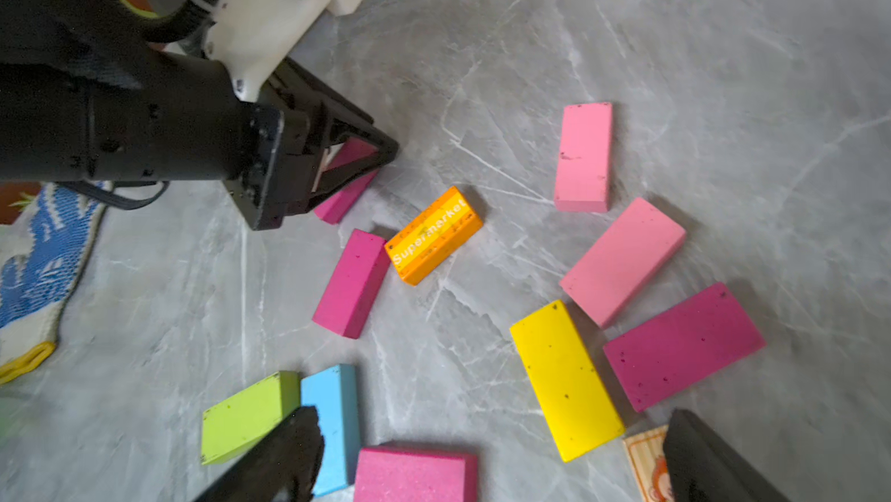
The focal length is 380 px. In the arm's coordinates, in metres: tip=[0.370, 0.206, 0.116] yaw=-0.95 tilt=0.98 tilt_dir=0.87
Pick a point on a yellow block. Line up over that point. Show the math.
Yellow block: pixel (565, 379)
Going straight down, the gripper lands at: (562, 428)
Gap right in the image: about 0.003 m
Gap up in the image: about 0.018 m
Image right, in the arm's axes = (cos(yaw), sin(yaw)) = (cos(-0.95), sin(-0.95)) = (0.582, -0.813)
Image up, in the arm's axes = (-sin(yaw), cos(yaw)) = (0.813, 0.582)
Move = gap right * image right + gap up * image up = 0.003 * (0.582, -0.813) + 0.018 * (0.813, 0.582) = (0.016, 0.008) m
New position = tip + move = (0.370, 0.206) + (0.016, 0.008) = (0.386, 0.214) m
Length of the move = sqrt(0.016^2 + 0.008^2) = 0.018 m
Lined up already (within 0.02 m)? 0.018 < 0.02, so yes
